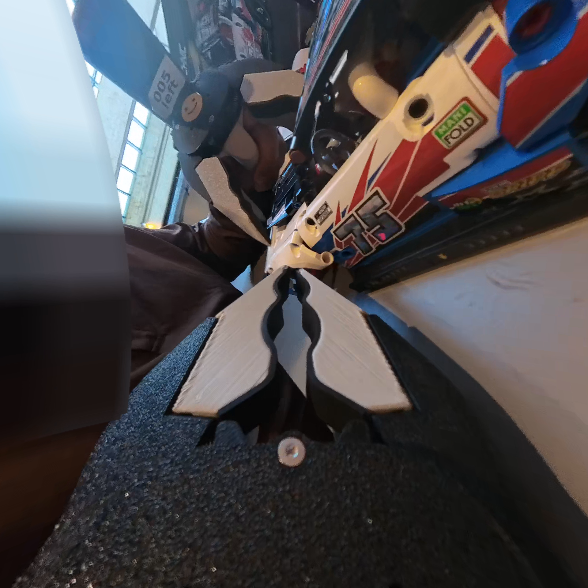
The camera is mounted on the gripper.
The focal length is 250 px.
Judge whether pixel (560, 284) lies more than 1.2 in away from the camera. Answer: Yes
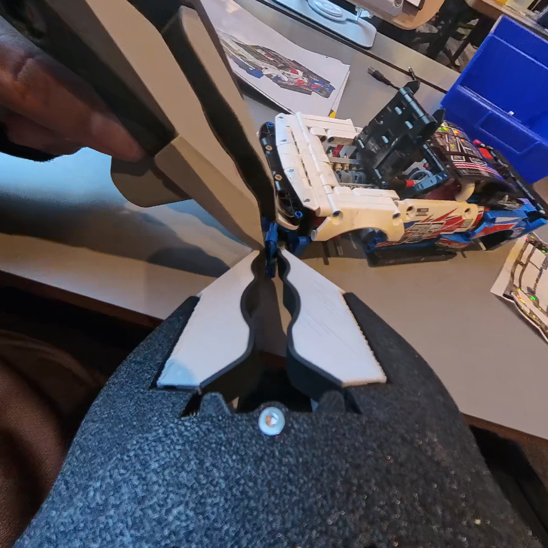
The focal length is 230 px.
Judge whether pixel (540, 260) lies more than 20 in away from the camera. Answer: No
